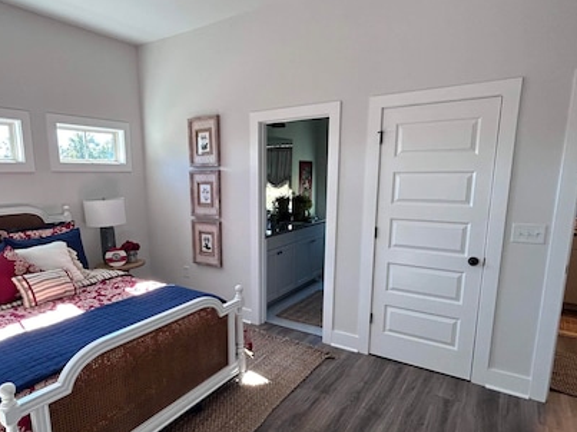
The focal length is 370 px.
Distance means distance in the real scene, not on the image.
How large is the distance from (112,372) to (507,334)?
8.52ft

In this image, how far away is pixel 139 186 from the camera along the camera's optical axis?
421 centimetres

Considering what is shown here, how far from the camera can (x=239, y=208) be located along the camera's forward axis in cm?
366

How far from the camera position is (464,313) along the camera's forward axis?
112 inches

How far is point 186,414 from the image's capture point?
2244 millimetres

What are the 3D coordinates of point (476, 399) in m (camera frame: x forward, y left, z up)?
(2.64, -1.27, -1.28)

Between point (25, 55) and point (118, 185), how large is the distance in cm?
144

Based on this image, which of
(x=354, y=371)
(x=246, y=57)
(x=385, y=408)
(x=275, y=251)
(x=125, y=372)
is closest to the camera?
(x=125, y=372)

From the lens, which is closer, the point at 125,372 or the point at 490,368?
the point at 125,372

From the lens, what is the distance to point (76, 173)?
3546 millimetres

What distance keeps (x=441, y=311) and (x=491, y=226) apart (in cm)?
71

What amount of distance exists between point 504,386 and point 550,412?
273 mm

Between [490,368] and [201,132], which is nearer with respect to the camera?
[490,368]

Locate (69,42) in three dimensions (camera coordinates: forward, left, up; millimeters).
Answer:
(3437, 2122, 1658)

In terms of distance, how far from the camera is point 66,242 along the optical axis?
3002mm

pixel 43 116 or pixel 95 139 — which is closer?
pixel 43 116

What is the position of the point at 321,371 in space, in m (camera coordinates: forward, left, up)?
(2.90, -0.24, -1.24)

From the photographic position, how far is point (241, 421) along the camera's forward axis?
87.2 inches

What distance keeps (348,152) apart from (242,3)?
5.11 feet

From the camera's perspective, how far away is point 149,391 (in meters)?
1.86

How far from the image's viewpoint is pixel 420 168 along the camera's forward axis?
288cm

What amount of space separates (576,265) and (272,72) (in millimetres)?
3754

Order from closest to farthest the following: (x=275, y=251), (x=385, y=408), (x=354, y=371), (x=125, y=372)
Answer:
(x=125, y=372), (x=385, y=408), (x=354, y=371), (x=275, y=251)
